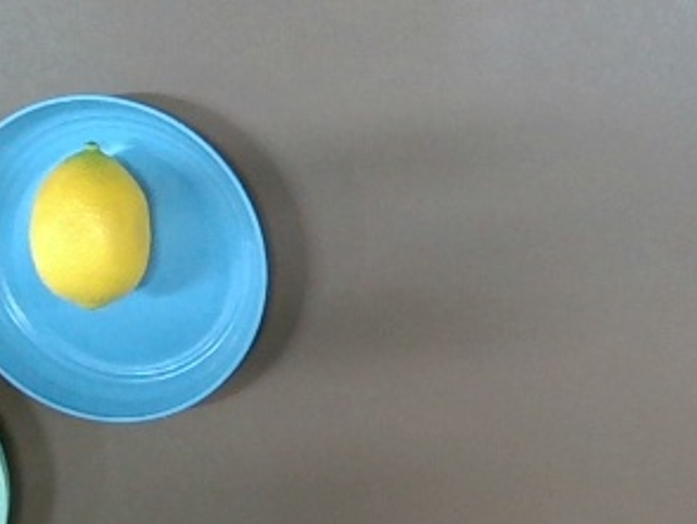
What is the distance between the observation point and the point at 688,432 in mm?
535

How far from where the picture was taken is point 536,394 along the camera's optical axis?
1.807 feet

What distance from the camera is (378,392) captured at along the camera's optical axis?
0.574 m

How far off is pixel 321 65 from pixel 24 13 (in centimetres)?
17.9

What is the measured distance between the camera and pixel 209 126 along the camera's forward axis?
1.827ft

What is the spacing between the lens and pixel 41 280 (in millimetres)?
593

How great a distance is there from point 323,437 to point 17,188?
23.7 centimetres

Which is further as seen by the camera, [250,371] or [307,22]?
[250,371]

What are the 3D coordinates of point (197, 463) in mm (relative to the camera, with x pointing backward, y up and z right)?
(-613, -129, -94)

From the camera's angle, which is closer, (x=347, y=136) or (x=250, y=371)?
(x=347, y=136)

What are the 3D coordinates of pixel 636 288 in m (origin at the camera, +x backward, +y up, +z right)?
(-0.521, -0.016, 0.169)

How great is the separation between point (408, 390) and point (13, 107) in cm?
29.2

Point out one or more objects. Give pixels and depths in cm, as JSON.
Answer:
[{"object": "blue plate", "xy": [205, 326], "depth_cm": 57.7}, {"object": "lemon", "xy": [91, 228], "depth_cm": 52.0}]

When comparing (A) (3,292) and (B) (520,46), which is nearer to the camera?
(B) (520,46)

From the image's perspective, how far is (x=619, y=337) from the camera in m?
0.531

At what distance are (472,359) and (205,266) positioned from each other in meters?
0.170

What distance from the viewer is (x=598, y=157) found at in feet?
1.670

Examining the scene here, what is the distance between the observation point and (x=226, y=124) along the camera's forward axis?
21.83 inches
